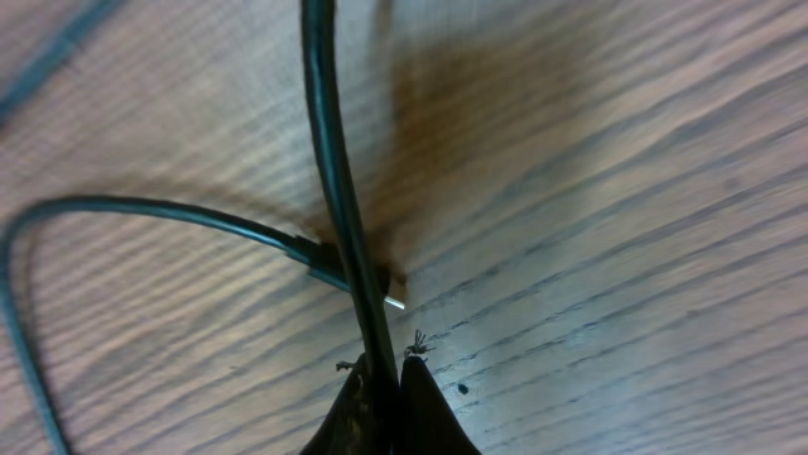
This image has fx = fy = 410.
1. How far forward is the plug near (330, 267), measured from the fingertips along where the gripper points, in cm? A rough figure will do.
~3 cm
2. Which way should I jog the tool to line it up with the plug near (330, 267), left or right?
left
